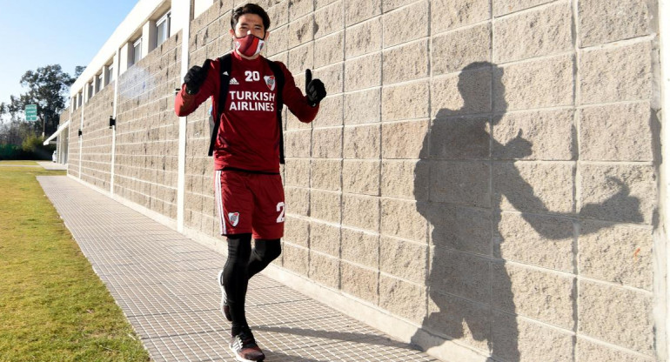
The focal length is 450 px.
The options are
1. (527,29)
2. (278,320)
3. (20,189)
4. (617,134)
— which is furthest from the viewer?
(20,189)

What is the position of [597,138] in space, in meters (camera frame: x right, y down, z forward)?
(1.25, -0.20, 2.15)

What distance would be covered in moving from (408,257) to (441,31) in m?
1.55

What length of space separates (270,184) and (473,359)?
5.58ft

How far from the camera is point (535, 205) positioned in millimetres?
2416

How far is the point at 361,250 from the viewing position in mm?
3656

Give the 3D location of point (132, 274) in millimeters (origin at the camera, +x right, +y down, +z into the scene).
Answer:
(-2187, 1011, 4902)

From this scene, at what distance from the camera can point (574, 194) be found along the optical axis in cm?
224

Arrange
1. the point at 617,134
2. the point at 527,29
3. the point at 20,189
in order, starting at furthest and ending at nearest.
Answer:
the point at 20,189, the point at 527,29, the point at 617,134

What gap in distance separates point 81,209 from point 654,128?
37.9 ft

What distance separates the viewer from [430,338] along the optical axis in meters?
2.99

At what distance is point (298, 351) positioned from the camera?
117 inches

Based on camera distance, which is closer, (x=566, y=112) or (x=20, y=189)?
(x=566, y=112)

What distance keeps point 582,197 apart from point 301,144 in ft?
9.23

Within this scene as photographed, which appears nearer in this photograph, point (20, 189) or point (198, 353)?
point (198, 353)

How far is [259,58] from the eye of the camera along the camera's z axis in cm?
324

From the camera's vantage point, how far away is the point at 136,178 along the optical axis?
36.0 ft

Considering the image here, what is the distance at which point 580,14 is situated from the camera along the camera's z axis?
2.22 metres

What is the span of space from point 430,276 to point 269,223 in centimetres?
115

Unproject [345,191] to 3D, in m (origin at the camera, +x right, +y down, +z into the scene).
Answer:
(0.09, 0.09, 3.87)

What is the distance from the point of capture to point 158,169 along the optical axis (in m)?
9.12

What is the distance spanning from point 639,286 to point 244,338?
214 cm

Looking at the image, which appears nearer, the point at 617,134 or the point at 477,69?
the point at 617,134
